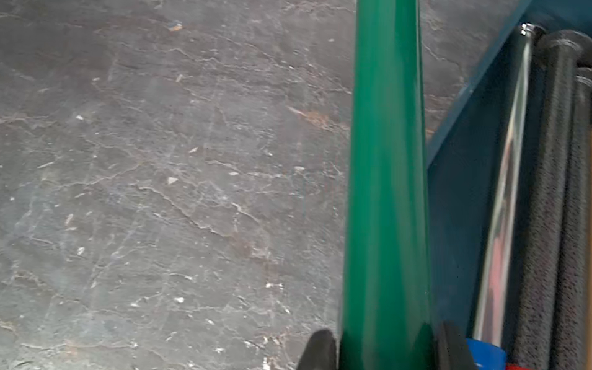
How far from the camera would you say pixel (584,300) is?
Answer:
Around 24.3 centimeters.
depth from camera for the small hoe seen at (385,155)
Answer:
Approximately 10.3 centimeters.
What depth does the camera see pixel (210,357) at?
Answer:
It's roughly 30.8 centimeters from the lens.
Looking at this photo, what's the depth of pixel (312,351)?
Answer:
Looks like 8.9 centimeters.
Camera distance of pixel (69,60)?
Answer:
33.8 centimeters.
